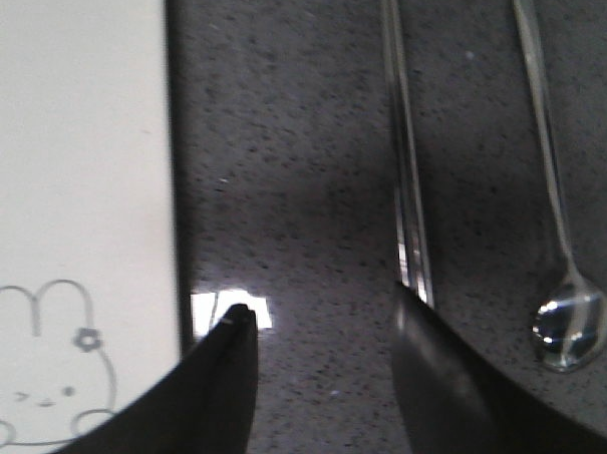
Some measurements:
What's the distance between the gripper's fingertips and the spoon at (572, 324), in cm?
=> 15.7
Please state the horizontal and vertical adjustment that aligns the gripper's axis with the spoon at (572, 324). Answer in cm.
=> 11.1 right; 6.0 down
